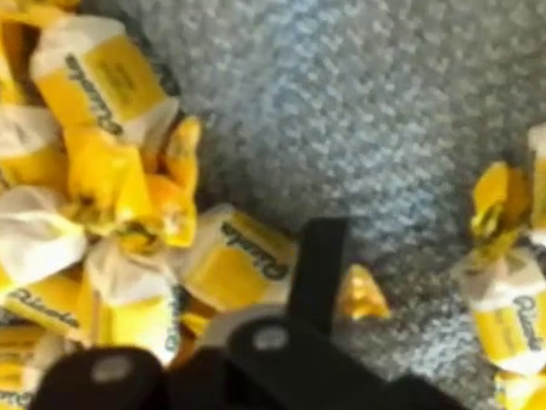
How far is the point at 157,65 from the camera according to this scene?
0.518 feet

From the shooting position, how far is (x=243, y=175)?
6.51 inches

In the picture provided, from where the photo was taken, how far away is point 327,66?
0.501 feet

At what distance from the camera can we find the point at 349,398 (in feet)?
0.322

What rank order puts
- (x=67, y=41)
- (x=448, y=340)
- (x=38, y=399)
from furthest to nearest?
(x=448, y=340)
(x=67, y=41)
(x=38, y=399)

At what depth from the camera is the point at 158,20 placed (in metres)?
0.154

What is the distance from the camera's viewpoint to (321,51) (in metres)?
0.152

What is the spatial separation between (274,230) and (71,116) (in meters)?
0.041

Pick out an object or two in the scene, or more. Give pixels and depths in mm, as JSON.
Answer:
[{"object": "blue-gray towel", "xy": [403, 35], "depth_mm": 146}]

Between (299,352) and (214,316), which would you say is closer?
(299,352)

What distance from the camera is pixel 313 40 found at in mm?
151

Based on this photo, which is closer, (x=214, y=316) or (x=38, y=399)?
(x=38, y=399)

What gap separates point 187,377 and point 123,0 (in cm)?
6.9

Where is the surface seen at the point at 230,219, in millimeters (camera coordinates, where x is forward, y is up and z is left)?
(164, -3, 7)

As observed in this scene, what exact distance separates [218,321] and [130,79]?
1.75 inches

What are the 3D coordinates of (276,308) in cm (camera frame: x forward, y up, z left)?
(15.3, -1.7, -0.1)

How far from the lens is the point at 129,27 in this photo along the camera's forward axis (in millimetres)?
157
